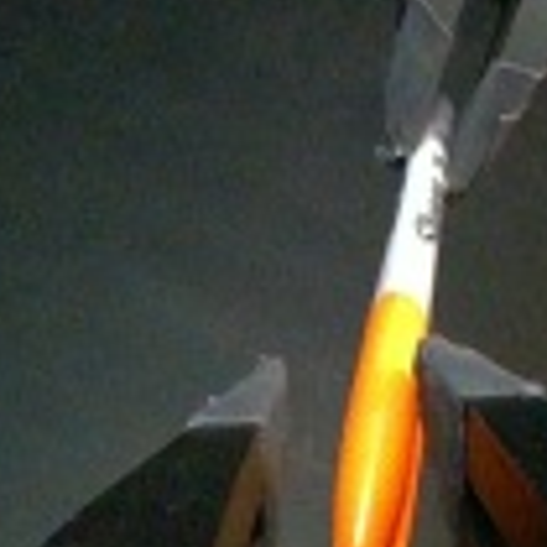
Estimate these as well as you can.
Prompt: Compute the depth of pixel (273, 252) in camera coordinates.
Response: 45.1 cm.

Prompt: Compute the depth of pixel (210, 65) in camera coordinates.
Response: 53.4 cm.

Prompt: Compute the depth of pixel (2, 174) in camera coordinates.
Response: 46.6 cm.

Prompt: Compute the depth of pixel (85, 59) in camera coordinates.
Response: 52.6 cm.

